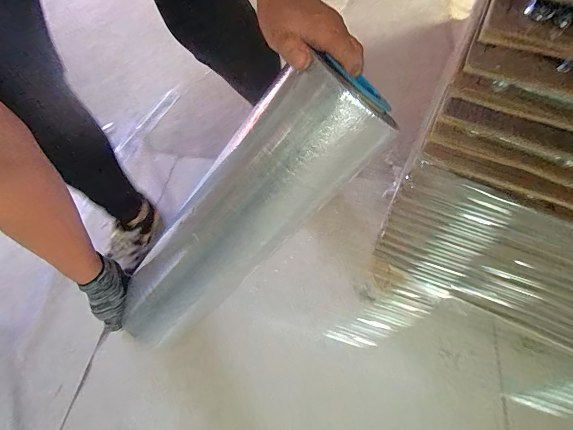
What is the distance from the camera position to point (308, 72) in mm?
322

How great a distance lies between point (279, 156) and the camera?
34.3 centimetres

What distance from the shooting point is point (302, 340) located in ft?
2.373

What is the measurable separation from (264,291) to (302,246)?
136 mm

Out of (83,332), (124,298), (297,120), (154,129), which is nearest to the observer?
(297,120)

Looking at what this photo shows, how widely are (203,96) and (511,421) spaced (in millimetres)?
1163

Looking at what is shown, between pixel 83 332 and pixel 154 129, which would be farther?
pixel 154 129

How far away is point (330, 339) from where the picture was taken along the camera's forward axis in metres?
0.713

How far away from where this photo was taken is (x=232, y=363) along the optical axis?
0.698 meters

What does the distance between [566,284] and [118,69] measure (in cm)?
132.1

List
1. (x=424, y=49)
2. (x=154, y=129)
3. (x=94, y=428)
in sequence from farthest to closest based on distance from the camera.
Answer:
(x=424, y=49) → (x=154, y=129) → (x=94, y=428)

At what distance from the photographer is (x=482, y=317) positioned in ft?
2.345

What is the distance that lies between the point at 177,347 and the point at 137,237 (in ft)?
0.815

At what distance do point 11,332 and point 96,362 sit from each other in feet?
0.686

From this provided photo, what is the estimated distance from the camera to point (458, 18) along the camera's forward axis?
1291 mm

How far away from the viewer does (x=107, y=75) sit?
3.597ft

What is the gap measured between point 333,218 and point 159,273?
0.447 meters

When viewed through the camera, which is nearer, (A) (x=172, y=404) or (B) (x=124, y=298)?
(B) (x=124, y=298)

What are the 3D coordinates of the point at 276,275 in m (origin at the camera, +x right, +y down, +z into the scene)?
(-0.022, 0.141, 0.763)

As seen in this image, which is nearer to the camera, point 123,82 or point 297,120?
point 297,120

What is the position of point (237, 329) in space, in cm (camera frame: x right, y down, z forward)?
(-10.9, 25.4, 72.6)

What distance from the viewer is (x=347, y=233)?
0.794 m

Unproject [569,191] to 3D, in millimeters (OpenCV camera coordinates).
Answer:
(305, -25, 354)
